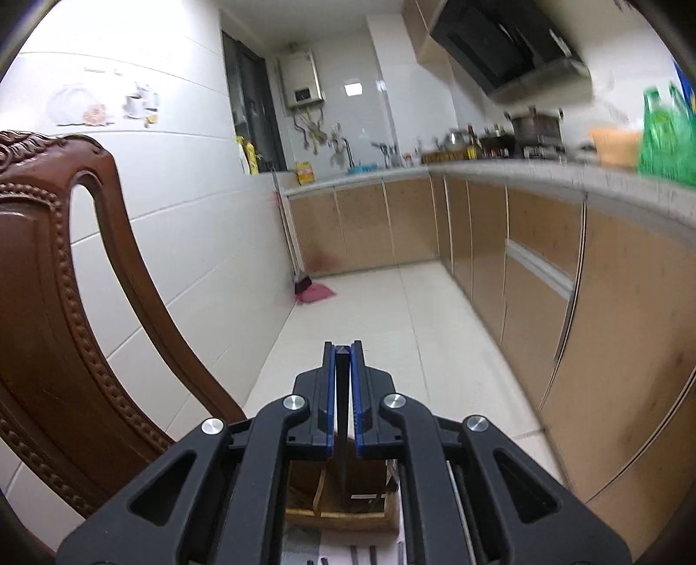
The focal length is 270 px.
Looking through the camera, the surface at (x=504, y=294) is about 0.913 metres away.
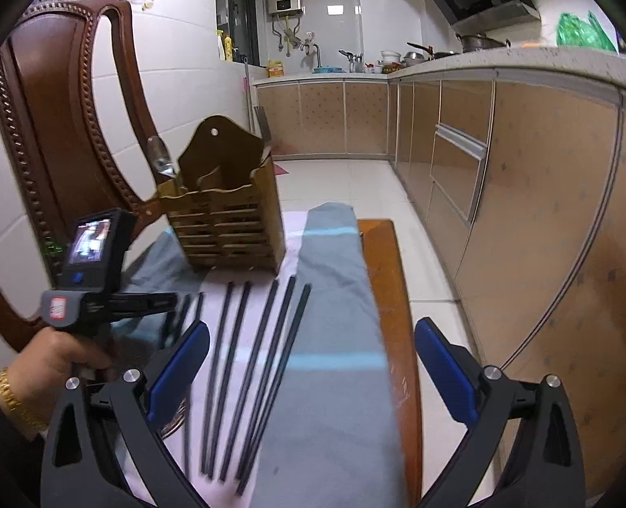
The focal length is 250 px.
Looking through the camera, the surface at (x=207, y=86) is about 1.099 metres away.
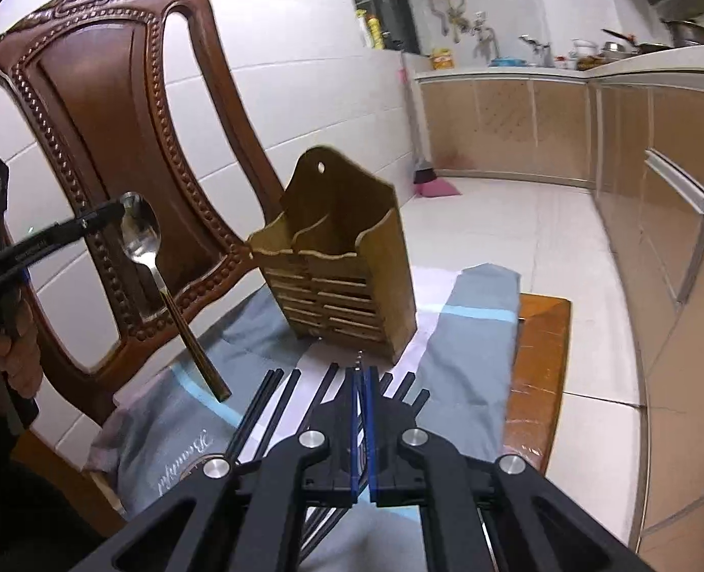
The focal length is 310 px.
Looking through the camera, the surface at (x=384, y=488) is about 0.061 metres away.
